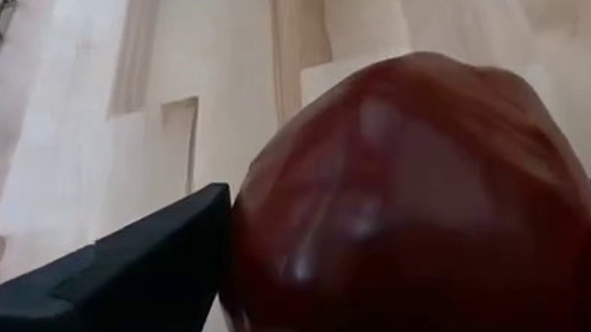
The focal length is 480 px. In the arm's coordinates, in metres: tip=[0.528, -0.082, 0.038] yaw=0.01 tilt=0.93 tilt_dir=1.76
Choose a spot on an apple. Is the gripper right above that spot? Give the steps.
Apple: pixel (411, 221)
Going straight down, the gripper lands at: (406, 203)
Error right in the image ≈ 0.005 m
Error up in the image ≈ -0.015 m
Image right, in the arm's axes = (cos(yaw), sin(yaw)) = (cos(0.01), sin(0.01)) = (1.000, 0.010)
Image up, in the arm's axes = (-sin(yaw), cos(yaw)) = (-0.010, 1.000)
Move = error right × image right + error up × image up = 0.005 × (1.000, 0.010) + (-0.015) × (-0.010, 1.000) = (0.005, -0.015) m
New position = tip + move = (0.528, -0.082) + (0.005, -0.015) = (0.533, -0.097) m
Length of the move = √(0.005² + (-0.015)²) = 0.016 m
Lined up (within 0.02 m)? 0.016 < 0.02, so yes
